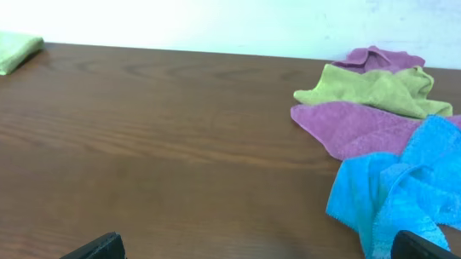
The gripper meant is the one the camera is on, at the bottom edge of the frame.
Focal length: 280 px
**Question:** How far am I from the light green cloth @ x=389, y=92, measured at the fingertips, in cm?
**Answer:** 42.4 cm

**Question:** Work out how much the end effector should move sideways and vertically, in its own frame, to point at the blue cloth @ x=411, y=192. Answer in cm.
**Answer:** 16.8 cm right, then 9.1 cm down

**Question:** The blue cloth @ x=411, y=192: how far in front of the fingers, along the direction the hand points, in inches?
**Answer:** 7.1 in

